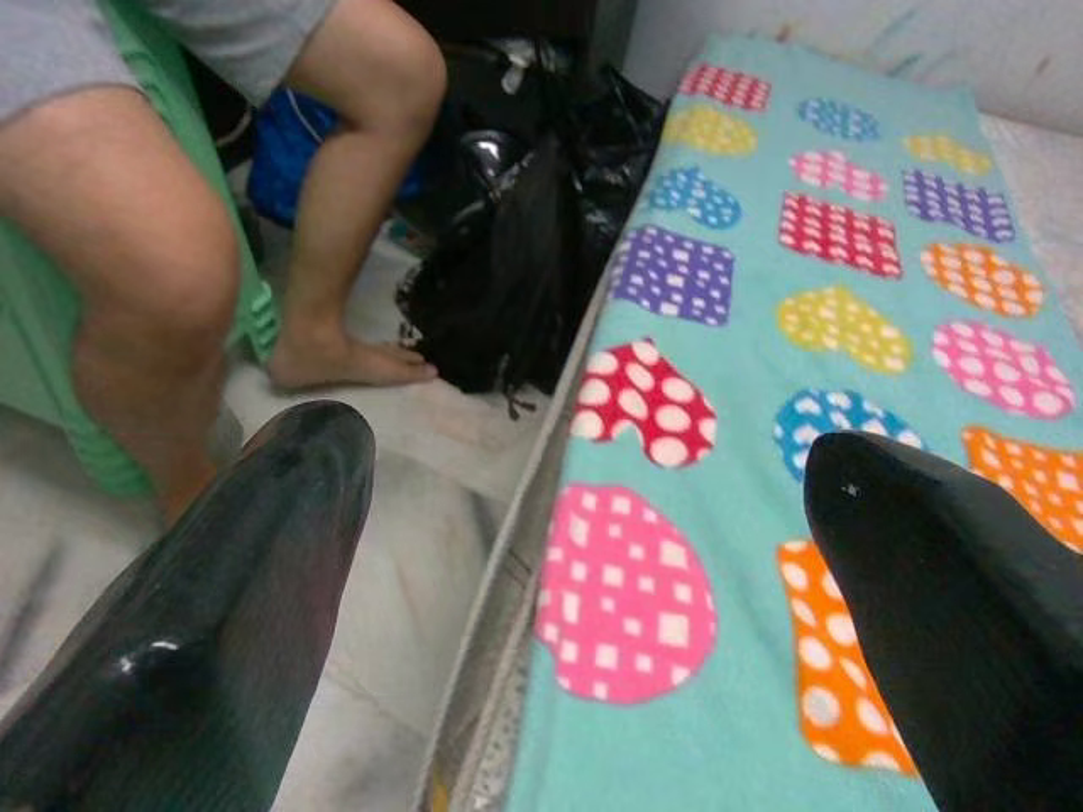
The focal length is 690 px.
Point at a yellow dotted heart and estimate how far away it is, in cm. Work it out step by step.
Position in the image: (830, 320)
Edges: (781, 305), (909, 344)
Apparent size = sqrt((909 - 781)**2 + (344 - 305)**2) = 134 px
Physical size ~ 12.1 cm
Depth = focal length * physical size / apparent size = 690 * 12.1 / 134 = 62.3 cm
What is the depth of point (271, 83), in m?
0.744
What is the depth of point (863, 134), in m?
0.974
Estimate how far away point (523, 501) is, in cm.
50.3
